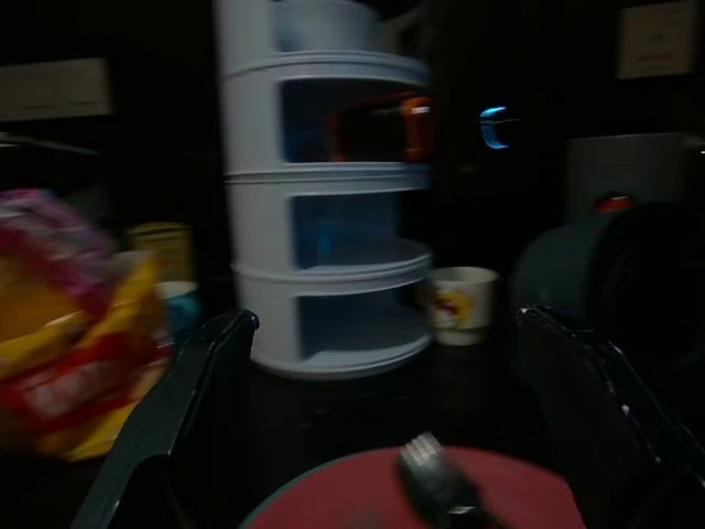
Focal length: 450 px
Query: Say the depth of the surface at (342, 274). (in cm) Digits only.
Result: 45.4
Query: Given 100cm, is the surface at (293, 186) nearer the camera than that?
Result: yes
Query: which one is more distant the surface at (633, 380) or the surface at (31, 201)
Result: surface at (31, 201)
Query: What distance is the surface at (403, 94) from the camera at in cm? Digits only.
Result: 43.8
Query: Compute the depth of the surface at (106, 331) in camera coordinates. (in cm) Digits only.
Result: 35.1
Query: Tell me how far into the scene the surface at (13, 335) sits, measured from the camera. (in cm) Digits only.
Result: 35.2
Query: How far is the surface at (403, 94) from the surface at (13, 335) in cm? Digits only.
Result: 39.8
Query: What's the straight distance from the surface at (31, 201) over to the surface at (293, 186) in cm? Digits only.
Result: 21.3
